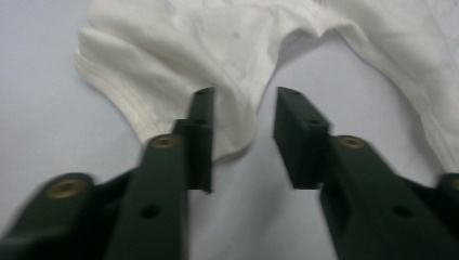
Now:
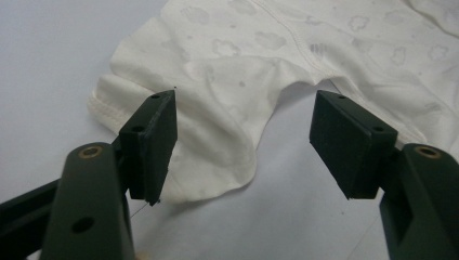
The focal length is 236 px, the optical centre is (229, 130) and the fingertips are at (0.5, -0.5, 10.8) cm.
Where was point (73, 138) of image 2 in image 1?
[61, 99]
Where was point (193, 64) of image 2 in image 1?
[180, 15]
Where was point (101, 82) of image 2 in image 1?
[82, 38]
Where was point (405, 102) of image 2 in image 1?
[417, 54]
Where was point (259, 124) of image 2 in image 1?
[259, 81]
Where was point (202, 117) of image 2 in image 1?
[193, 73]
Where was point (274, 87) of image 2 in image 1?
[274, 37]
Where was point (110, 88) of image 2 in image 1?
[92, 43]
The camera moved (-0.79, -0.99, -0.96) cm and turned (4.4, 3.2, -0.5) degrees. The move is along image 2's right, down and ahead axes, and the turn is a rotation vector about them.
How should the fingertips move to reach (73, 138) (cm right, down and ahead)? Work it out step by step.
Same point in image 1: (61, 99)
Lens distortion: small
Without the rotation = (61, 99) rotated by (-4.4, -3.2, 0.5) degrees = (42, 115)
Shift in x = 42 − 73 = -31 px
Pixels from centre = 42 − 229 = -187 px
Depth = (focal length × move right − pixels from centre × move ahead) ÷ shift = (236 × (-0.79) − (-187) × (-0.96)) ÷ (-31) = (-186.44 − 179.52) ÷ (-31) = -365.96 ÷ (-31) = 11.8 cm
Right of the camera = (x − centre x) × depth ÷ focal length = (73 − 229) × 11.8 ÷ 236 = -7.8 cm
Down from the camera = (y − centre y) × depth ÷ focal length = (138 − 130) × 11.8 ÷ 236 = 0.4 cm
Offset = (right, down, depth) − fingertips = (-7.8, 0.4, 11.8) − (0.5, -0.5, 10.8) = (-8.3, 0.9, 1.0) cm
Would closing now pinch that exact spot? no
